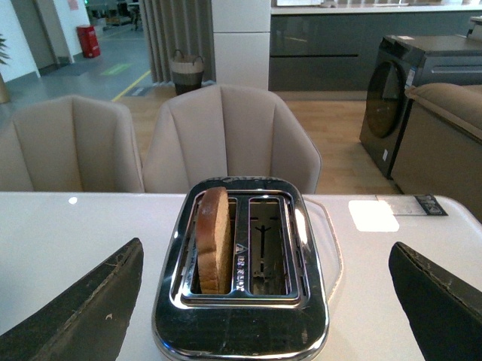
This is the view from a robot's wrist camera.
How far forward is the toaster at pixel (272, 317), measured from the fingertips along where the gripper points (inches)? 3.0 inches
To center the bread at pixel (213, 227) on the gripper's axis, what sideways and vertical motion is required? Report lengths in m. left 0.033 meters, then down 0.099 meters
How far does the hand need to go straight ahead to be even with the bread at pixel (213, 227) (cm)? 13.7 centimeters
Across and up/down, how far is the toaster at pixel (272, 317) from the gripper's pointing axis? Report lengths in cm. right 1.7 centimeters, then down 14.2 centimeters
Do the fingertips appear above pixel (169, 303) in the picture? yes
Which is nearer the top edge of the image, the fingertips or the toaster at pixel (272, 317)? the fingertips
